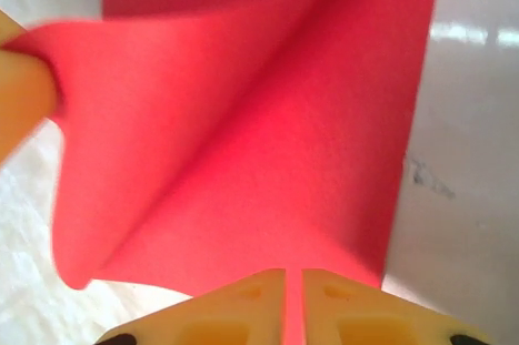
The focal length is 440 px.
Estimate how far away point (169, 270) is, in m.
0.140
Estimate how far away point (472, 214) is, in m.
0.086
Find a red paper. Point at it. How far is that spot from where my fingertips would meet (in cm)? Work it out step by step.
Where the fingertips would meet: pixel (295, 289), depth ≈ 9.3 cm
Red paper: pixel (237, 111), depth ≈ 11.1 cm
Ahead = object depth − fingertip depth = 11.1 − 9.3 = 1.8 cm
Right of the fingertips ≈ -1.5 cm
Down from the fingertips ≈ -3.9 cm
Distance = √(ahead² + right² + down²) = √(1.8² + (-1.5)² + (-3.9)²) = 4.5 cm
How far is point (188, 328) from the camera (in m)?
0.069
